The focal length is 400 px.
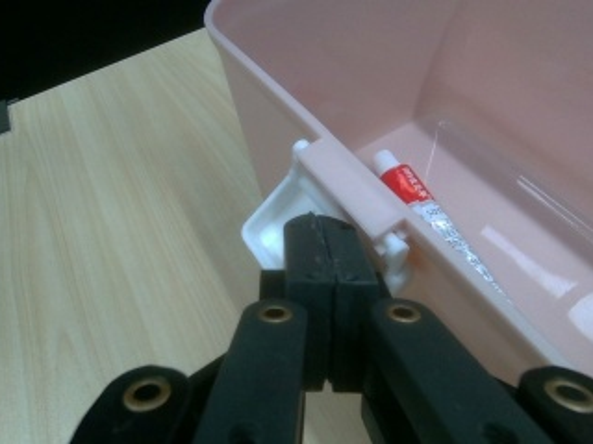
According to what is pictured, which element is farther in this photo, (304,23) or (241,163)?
(241,163)

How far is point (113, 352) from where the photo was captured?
0.207m

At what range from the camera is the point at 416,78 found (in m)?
0.257

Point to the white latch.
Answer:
[280,215]

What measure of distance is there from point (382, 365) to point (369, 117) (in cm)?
21.7

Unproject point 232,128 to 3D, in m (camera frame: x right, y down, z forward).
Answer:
(-0.047, -0.069, 0.295)

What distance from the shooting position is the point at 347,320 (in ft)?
0.247

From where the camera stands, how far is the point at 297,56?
0.192 meters

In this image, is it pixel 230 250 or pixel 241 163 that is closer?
pixel 230 250

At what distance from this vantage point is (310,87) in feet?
0.691

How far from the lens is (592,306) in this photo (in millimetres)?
204

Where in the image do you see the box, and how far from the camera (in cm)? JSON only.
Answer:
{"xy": [332, 63], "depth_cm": 20.8}

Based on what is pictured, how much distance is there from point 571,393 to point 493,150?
0.235 metres

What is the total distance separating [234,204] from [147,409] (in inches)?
8.18

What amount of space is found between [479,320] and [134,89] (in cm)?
33.3

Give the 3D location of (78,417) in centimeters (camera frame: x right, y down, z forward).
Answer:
(-10.6, 9.5, 19.0)

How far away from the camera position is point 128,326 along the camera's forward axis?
0.705 feet

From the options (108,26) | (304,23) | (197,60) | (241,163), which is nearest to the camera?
(304,23)

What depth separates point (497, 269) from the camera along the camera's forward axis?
218mm
